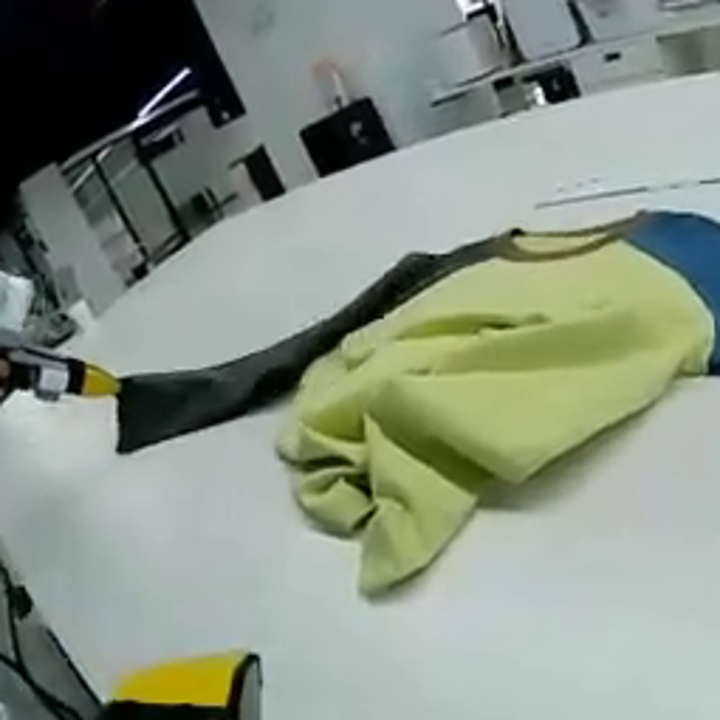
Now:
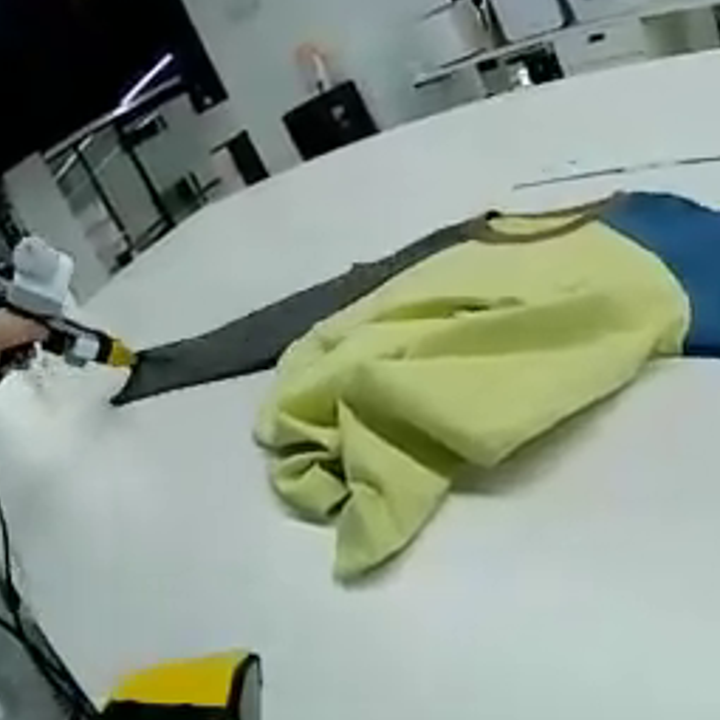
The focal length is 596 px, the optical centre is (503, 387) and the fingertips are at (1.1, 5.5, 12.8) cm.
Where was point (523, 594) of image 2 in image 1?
[550, 608]
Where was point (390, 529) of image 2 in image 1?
[416, 544]
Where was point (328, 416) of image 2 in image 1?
[355, 431]
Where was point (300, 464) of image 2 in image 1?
[325, 479]
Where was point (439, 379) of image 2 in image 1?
[467, 395]
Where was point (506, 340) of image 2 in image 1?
[533, 357]
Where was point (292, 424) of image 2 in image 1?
[317, 439]
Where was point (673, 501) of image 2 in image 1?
[699, 516]
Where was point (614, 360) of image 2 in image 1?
[641, 377]
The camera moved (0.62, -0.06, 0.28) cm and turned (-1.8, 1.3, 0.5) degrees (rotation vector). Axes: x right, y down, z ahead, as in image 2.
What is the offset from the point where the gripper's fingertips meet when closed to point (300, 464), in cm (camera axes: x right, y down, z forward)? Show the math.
In image 1: (325, 479)
Lens distortion: too large to triangulate
Depth by eye ≈ 29.3 cm
Right of the camera ≈ -10.5 cm
Down from the camera ≈ 4.0 cm
Offset = (right, down, depth) − fingertips = (-10.5, 4.0, 29.3) − (1.1, 5.5, 12.8) = (-11.6, -1.5, 16.5) cm
Is that point where the fingertips would close? no
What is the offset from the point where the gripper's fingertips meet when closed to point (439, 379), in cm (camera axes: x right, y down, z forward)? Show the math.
In image 1: (467, 395)
Lens distortion: too large to triangulate
Depth by eye ≈ 27.3 cm
Right of the camera = (x − centre x) × depth / focal length = (439 − 503) × 27.3 / 596 = -2.9 cm
Down from the camera = (y − centre y) × depth / focal length = (379 − 387) × 27.3 / 596 = -0.4 cm
Offset = (right, down, depth) − fingertips = (-2.9, -0.4, 27.3) − (1.1, 5.5, 12.8) = (-4.0, -5.9, 14.5) cm
Is that point where the fingertips would close? no
